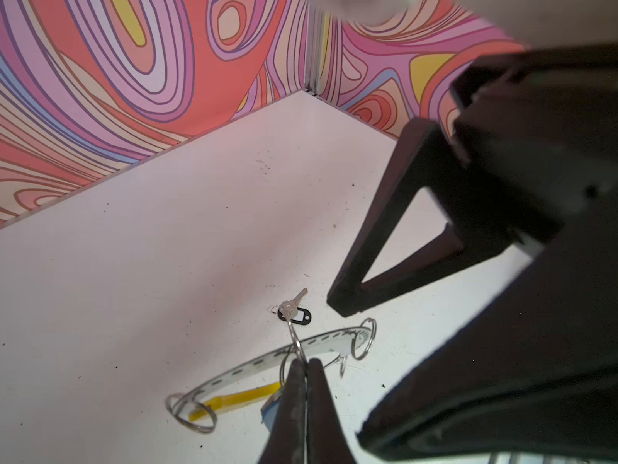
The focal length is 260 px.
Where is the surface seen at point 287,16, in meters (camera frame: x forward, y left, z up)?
(0.651, 0.055, 0.511)

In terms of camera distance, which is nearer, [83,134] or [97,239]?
[97,239]

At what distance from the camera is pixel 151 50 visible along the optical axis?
482 mm

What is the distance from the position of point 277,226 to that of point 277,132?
0.279 metres

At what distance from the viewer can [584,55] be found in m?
0.060

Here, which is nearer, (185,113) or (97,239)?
(97,239)

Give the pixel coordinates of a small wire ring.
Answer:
[294, 336]

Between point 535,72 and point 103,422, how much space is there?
1.428 ft

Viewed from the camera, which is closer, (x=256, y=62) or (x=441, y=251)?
(x=441, y=251)

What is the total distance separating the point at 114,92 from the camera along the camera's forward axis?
0.473 meters

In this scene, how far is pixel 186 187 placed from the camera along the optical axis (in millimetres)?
508

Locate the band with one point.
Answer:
[252, 364]

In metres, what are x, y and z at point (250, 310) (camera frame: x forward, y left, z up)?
(0.376, 0.086, -0.106)

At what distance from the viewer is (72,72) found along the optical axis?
1.372 feet

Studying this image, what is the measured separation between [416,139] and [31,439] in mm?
450

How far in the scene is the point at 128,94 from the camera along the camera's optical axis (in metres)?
0.492

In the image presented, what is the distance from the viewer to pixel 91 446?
0.907ft

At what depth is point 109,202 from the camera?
0.471 meters

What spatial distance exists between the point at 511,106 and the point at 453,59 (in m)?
0.626
